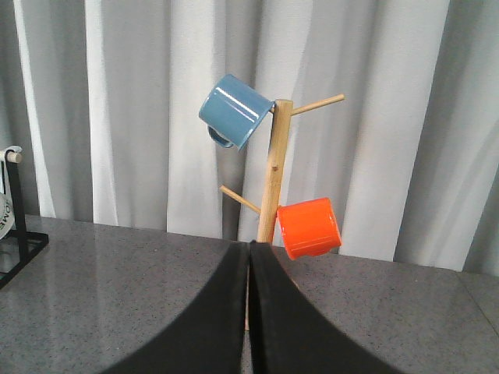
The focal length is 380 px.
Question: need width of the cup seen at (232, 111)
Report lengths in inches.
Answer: It's about 2.6 inches across.

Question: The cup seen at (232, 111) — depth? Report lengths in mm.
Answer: Estimated at 443 millimeters.

